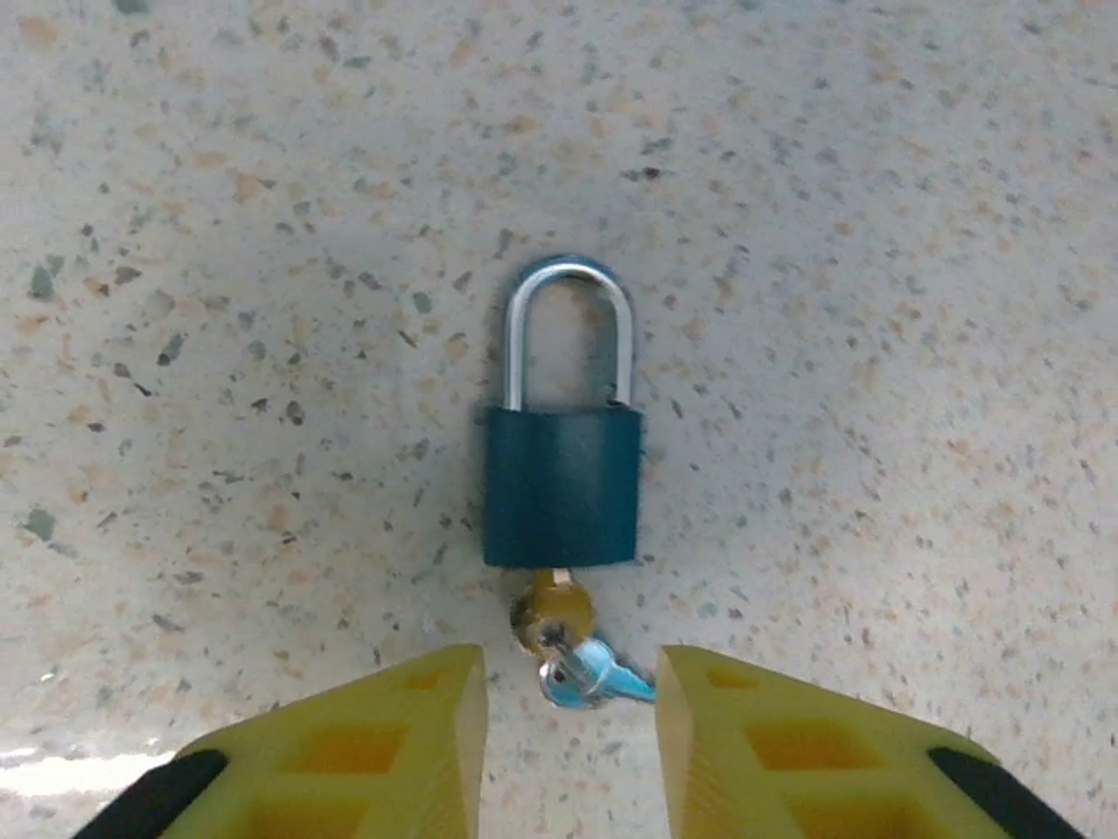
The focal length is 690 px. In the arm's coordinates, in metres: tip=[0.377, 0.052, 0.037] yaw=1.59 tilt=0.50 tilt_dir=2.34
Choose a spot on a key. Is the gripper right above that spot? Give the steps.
Key: pixel (552, 612)
Spot straight below the gripper: (525, 624)
Error right in the image ≈ 0.005 m
Error up in the image ≈ 0.002 m
Image right, in the arm's axes = (cos(yaw), sin(yaw)) = (cos(1.59), sin(1.59)) = (-0.019, 1.000)
Image up, in the arm's axes = (-sin(yaw), cos(yaw)) = (-1.000, -0.019)
Move = error right * image right + error up * image up = 0.005 * (-0.019, 1.000) + 0.002 * (-1.000, -0.019) = (-0.002, 0.005) m
New position = tip + move = (0.377, 0.052) + (-0.002, 0.005) = (0.375, 0.057) m
Length of the move = sqrt((-0.002)^2 + 0.005^2) = 0.005 m
Lined up (within 0.02 m)? 0.005 < 0.02, so yes
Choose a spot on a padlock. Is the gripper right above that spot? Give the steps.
Padlock: pixel (565, 437)
Spot straight below the gripper: (525, 624)
Error right in the image ≈ 0.005 m
Error up in the image ≈ 0.031 m
Image right, in the arm's axes = (cos(yaw), sin(yaw)) = (cos(1.59), sin(1.59)) = (-0.019, 1.000)
Image up, in the arm's axes = (-sin(yaw), cos(yaw)) = (-1.000, -0.019)
Move = error right * image right + error up * image up = 0.005 * (-0.019, 1.000) + 0.031 * (-1.000, -0.019) = (-0.031, 0.004) m
New position = tip + move = (0.377, 0.052) + (-0.031, 0.004) = (0.346, 0.056) m
Length of the move = sqrt((-0.031)^2 + 0.004^2) = 0.031 m
Lined up (within 0.02 m)? 0.031 >= 0.02, so no
